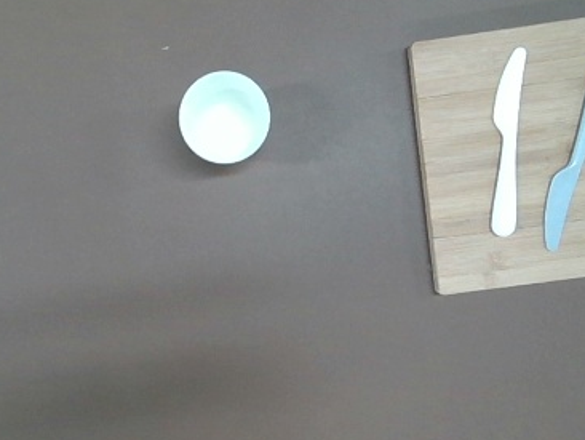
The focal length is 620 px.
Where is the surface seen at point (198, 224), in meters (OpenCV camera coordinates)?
(-0.092, 0.005, 0.604)

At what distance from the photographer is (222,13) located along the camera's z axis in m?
0.599

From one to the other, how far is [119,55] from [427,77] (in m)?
0.295

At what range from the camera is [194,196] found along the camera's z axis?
0.603m

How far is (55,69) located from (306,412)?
417 millimetres

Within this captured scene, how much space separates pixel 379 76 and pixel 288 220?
16.2cm

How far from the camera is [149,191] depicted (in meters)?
0.601

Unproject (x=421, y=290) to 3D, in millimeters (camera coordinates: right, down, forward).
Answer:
(125, 70, 612)

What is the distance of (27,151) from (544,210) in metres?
0.503

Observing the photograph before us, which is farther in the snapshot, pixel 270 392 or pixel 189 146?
pixel 270 392

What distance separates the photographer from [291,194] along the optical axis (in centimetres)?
60.6

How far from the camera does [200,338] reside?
60.7cm

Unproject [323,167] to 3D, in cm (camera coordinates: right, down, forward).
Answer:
(2.9, -5.0, 60.6)

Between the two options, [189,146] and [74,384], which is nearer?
[189,146]

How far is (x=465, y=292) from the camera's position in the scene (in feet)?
2.010

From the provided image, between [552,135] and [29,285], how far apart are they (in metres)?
0.527

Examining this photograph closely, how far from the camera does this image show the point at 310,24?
60.2cm

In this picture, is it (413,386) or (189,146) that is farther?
(413,386)

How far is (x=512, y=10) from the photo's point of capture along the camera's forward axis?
60.7cm

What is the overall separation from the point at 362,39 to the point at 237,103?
5.33 inches

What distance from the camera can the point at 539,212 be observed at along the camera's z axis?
0.606 m
